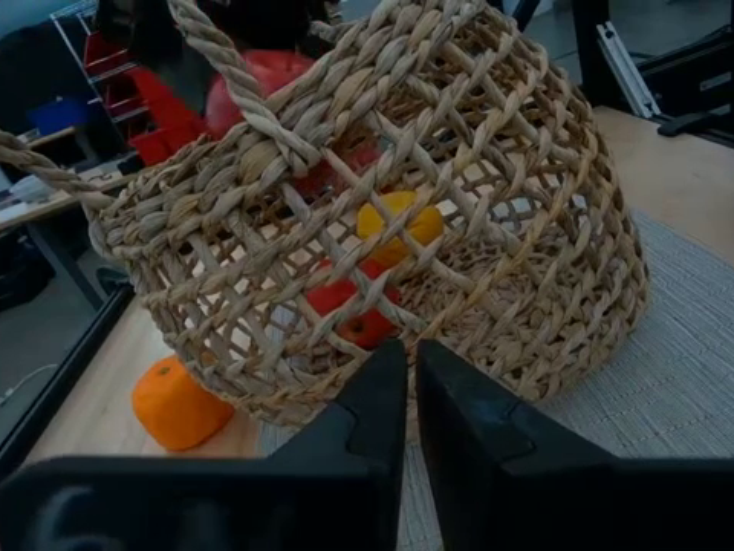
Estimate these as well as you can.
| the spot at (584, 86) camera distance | 72.5 cm |
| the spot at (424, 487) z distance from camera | 27.2 cm |
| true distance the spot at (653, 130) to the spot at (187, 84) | 55.5 cm |
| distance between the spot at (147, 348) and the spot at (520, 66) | 50.4 cm |
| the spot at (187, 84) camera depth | 27.6 cm |
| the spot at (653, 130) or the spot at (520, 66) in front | The spot at (520, 66) |
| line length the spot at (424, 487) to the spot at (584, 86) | 66.8 cm |
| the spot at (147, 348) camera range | 55.6 cm |
